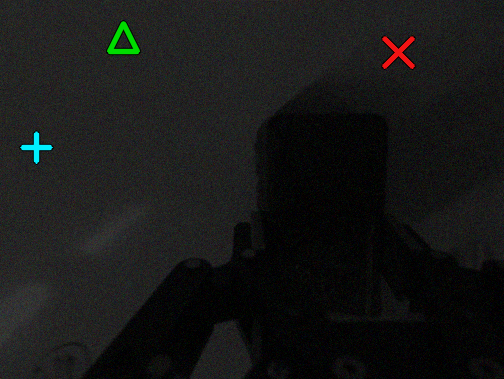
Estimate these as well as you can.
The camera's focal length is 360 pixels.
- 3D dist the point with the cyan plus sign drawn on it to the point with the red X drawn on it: 17.8 centimeters
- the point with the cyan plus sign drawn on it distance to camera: 17.1 centimeters
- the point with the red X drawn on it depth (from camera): 16.9 centimeters
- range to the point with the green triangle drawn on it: 16.6 centimeters
